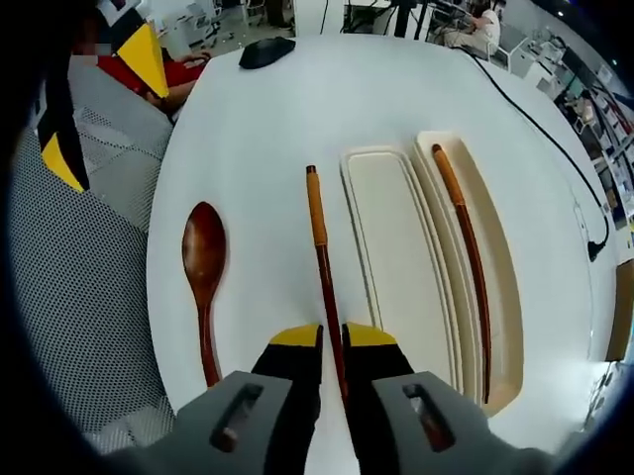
The spot at pixel [310, 343] appears at a camera distance of eight centimetres.
How much farther the spot at pixel [161, 140] is than the spot at pixel [275, 340] from the camera: ten centimetres.
The spot at pixel [337, 281] lies at a distance from the spot at pixel [275, 340] of about six centimetres.
From the lens, the spot at pixel [261, 133] is about eighteen centimetres away.
